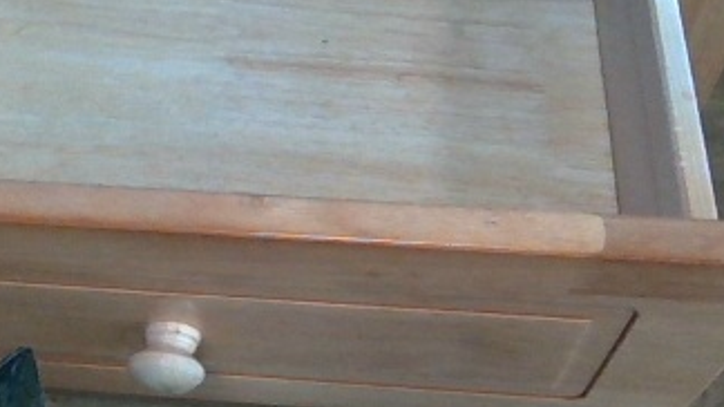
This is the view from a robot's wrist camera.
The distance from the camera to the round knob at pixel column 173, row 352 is 11 inches.
